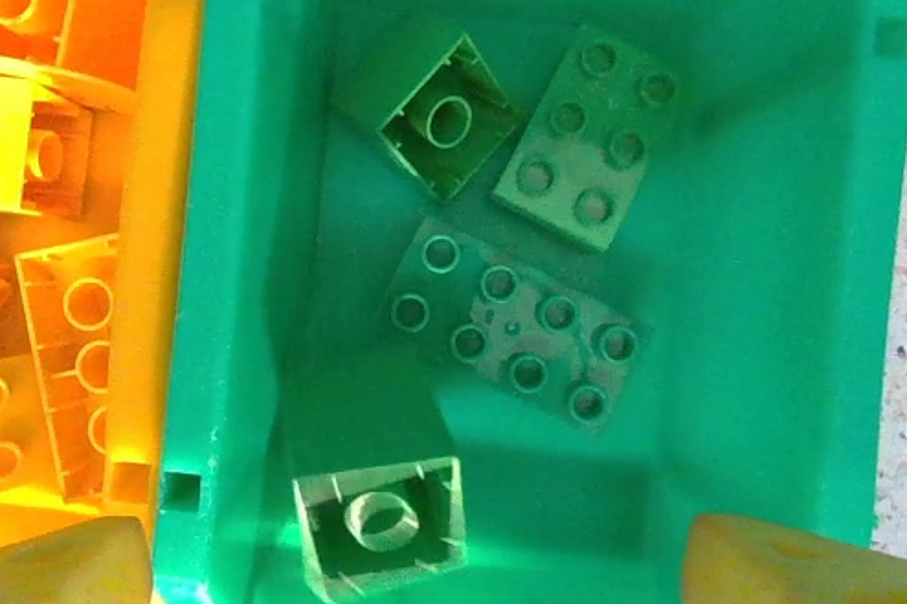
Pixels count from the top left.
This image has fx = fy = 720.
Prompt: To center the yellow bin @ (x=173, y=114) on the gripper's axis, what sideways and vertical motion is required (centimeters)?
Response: 4 centimetres to the left, 4 centimetres up

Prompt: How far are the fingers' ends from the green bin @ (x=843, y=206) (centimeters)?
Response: 9 centimetres

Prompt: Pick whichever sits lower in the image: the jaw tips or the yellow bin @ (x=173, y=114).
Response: the jaw tips

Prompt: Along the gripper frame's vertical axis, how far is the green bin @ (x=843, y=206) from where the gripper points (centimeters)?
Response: 3 centimetres up

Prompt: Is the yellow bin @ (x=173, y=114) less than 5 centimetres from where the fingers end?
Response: nope

